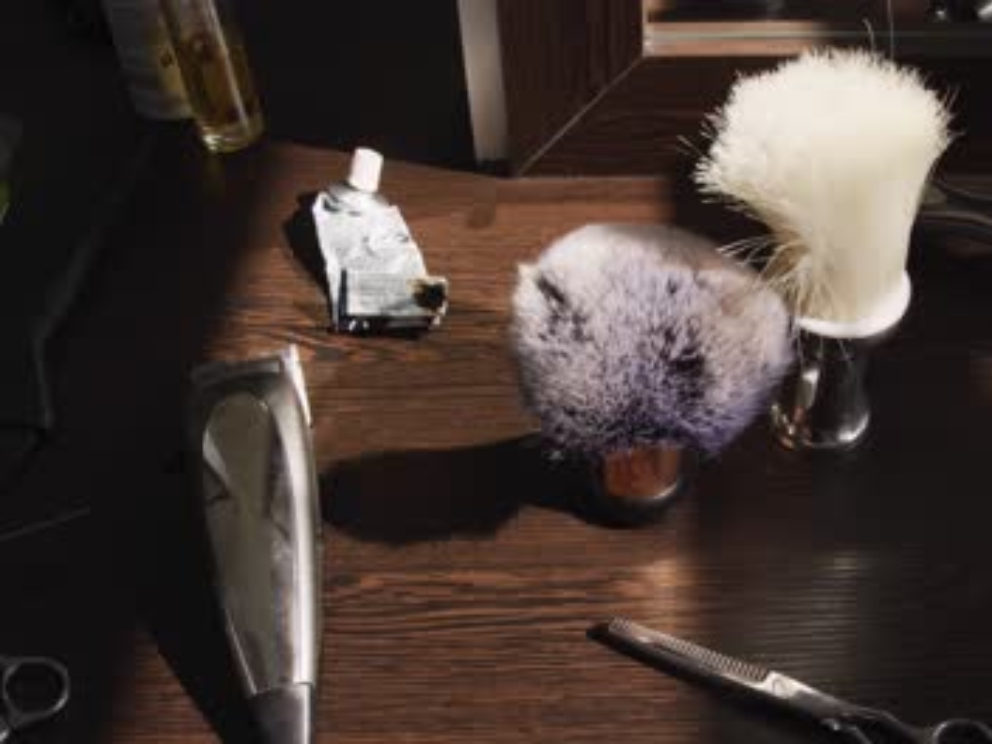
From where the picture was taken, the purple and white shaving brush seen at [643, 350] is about 539 mm away.
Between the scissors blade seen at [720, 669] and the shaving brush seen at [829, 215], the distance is 146 mm.
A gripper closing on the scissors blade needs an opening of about 8 mm.
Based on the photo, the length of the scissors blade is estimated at 82 mm.
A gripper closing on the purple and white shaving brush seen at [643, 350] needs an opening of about 82 mm.
